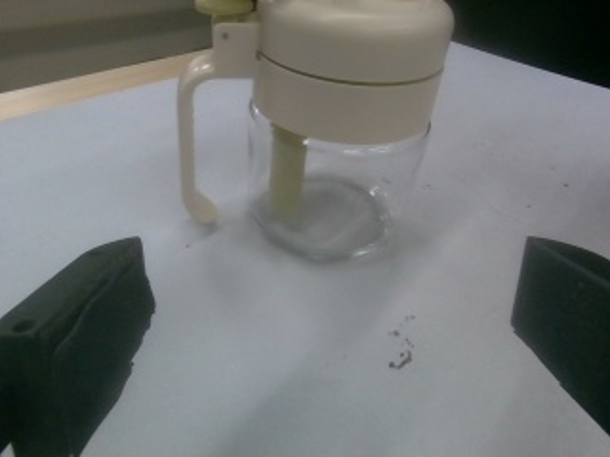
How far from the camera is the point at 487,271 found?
8.64 inches

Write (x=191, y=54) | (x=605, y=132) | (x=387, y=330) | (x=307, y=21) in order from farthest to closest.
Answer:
(x=191, y=54)
(x=605, y=132)
(x=387, y=330)
(x=307, y=21)

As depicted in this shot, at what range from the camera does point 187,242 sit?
0.698ft

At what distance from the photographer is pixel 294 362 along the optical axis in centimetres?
16.8

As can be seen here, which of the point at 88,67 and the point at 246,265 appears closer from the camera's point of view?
the point at 246,265

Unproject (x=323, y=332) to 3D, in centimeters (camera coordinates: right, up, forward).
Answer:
(0.8, -4.5, 18.1)

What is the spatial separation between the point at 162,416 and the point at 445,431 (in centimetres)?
10.3

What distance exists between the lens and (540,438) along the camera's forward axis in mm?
155

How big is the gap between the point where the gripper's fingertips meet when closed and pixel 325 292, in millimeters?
88

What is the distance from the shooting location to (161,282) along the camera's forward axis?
19.2cm

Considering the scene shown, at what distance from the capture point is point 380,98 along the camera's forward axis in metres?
0.152

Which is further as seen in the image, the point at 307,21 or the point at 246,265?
the point at 246,265

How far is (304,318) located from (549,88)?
398 mm

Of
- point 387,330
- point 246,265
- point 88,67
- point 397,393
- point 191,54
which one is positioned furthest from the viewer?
point 88,67

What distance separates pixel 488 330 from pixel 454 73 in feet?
1.096

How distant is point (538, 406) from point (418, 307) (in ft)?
0.195

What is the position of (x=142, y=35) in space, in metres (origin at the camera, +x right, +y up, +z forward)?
(-0.573, 0.680, 1.415)

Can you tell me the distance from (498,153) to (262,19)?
0.762 ft

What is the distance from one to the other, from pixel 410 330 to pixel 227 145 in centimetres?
17.8

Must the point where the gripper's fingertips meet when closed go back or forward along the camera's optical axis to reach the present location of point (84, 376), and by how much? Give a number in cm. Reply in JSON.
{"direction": "back", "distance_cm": 4.6}

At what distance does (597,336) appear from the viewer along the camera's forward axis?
0.066m

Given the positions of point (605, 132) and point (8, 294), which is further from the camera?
point (605, 132)

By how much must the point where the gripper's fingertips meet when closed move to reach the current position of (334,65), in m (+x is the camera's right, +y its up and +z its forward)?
(0.005, 0.064, 0.033)

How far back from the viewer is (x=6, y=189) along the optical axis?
0.755 ft

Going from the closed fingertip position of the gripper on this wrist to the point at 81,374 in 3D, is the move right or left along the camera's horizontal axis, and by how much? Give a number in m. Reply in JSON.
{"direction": "left", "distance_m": 0.042}

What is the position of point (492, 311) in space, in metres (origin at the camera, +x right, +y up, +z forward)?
(0.089, -0.039, 0.200)

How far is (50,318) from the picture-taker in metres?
0.060
